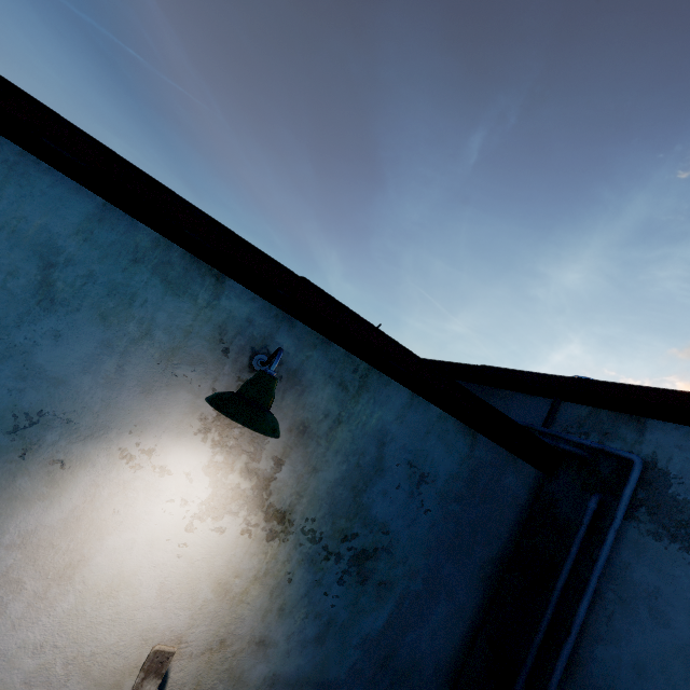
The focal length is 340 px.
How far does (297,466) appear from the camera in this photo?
255cm

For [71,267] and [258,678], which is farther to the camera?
[258,678]

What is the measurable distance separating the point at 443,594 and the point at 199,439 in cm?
254

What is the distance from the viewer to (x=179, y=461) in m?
2.27

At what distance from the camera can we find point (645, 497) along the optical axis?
8.90ft

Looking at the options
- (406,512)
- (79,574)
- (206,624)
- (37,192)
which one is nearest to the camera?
(37,192)

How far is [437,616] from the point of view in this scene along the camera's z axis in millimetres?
3037

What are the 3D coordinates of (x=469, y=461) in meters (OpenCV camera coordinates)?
(1.12, 1.05, 3.10)

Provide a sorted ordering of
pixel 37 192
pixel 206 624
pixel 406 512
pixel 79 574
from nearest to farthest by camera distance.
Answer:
pixel 37 192
pixel 79 574
pixel 206 624
pixel 406 512

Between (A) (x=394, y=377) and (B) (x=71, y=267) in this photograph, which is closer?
(B) (x=71, y=267)

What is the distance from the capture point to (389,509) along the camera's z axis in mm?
2834

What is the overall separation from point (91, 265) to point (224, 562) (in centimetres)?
212

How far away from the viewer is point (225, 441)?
2.37 meters

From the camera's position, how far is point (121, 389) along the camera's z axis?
2.14m

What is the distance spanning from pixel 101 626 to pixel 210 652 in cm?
73

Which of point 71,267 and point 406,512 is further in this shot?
point 406,512

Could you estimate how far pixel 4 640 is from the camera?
1.98 m

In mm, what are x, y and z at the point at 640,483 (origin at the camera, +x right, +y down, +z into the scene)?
(2387, 1118, 2783)

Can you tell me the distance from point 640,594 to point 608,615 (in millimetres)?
281

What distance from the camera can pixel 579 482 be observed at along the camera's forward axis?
10.4ft

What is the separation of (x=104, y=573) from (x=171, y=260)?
2.00 meters

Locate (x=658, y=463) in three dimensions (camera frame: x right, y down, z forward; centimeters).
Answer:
(251, 94, 276)

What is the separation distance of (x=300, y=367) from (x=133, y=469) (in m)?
1.24
